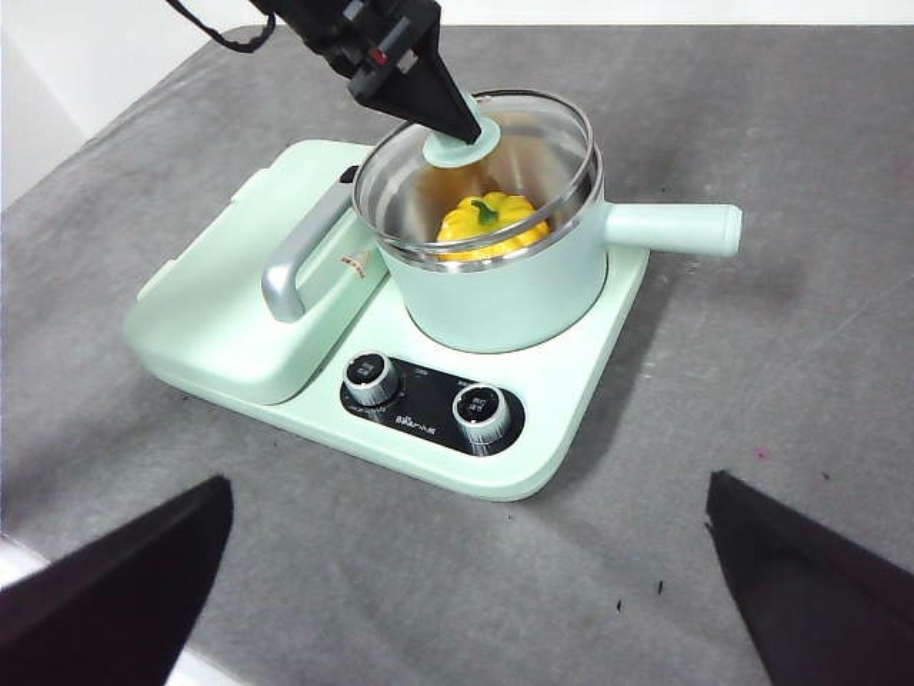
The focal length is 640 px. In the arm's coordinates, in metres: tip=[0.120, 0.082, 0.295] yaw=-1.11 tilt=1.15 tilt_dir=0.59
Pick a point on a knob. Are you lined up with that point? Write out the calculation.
Knob: pixel (480, 408)
Where the gripper would land if lowered vertically: below the image
Gap right in the image ≈ -0.050 m
Gap up in the image ≈ 0.177 m
Image right, in the arm's axes = (cos(yaw), sin(yaw)) = (cos(-1.11), sin(-1.11)) = (0.445, -0.896)
Image up, in the arm's axes = (-sin(yaw), cos(yaw)) = (0.896, 0.445)
Move = gap right × image right + gap up × image up = -0.050 × (0.445, -0.896) + 0.177 × (0.896, 0.445) = (0.136, 0.124) m
Goal = tip + move = (0.120, 0.082) + (0.136, 0.124) = (0.256, 0.206) m
Distance to move = √(0.136² + 0.124²) = 0.184 m
Lined up (within 0.02 m)? 0.184 ≥ 0.02, so no
